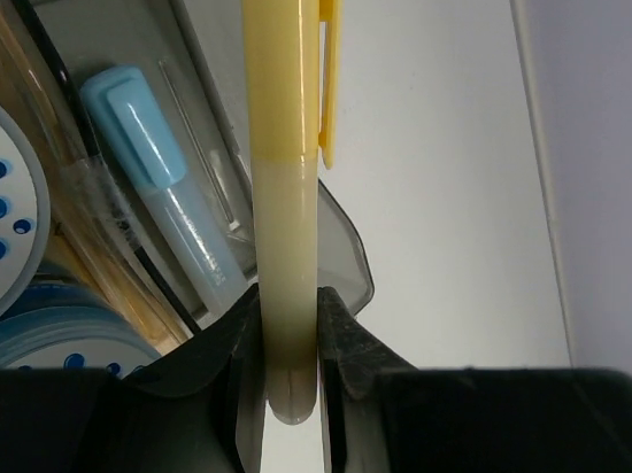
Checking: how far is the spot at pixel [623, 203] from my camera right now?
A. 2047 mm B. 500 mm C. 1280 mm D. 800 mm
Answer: B. 500 mm
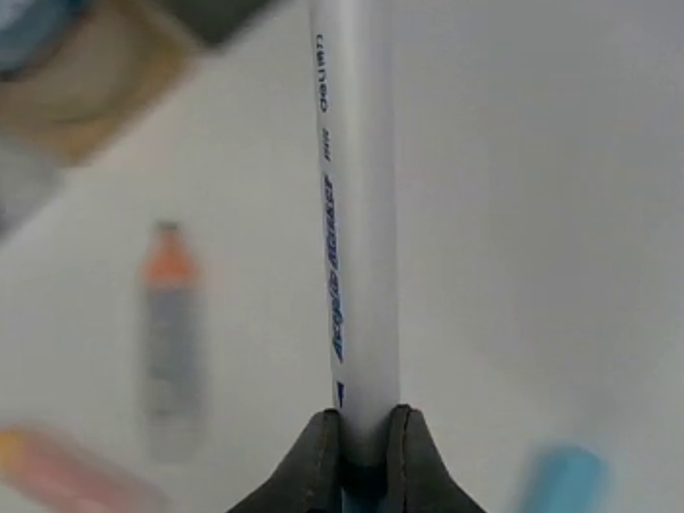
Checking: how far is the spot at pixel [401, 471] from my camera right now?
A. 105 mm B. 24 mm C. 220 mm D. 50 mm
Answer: A. 105 mm
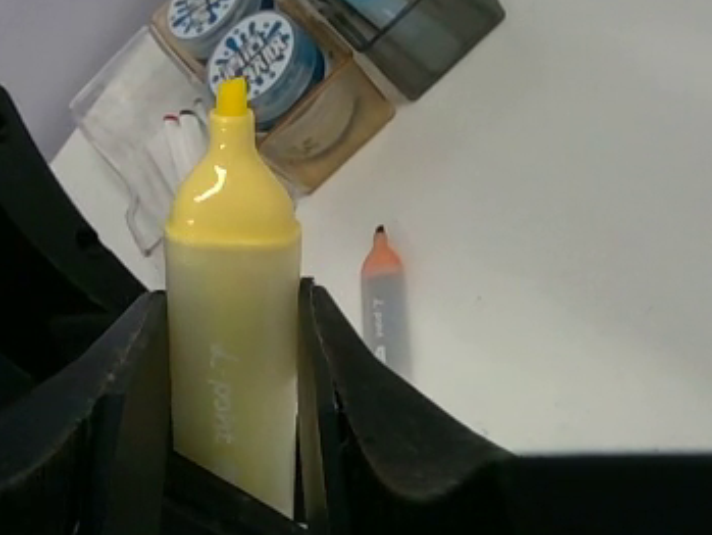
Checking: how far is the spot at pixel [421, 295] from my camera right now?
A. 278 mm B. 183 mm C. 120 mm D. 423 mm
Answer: D. 423 mm
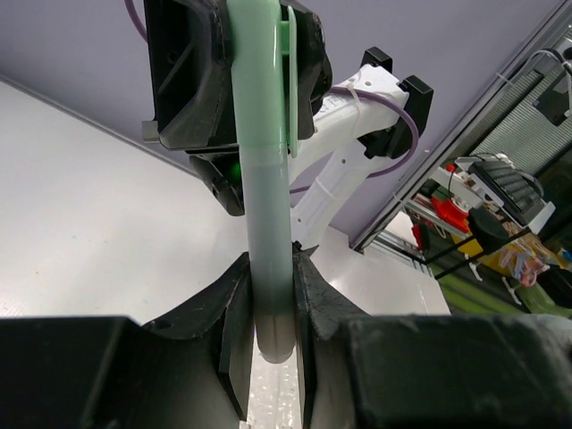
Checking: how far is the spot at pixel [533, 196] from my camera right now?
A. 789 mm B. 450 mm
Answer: A. 789 mm
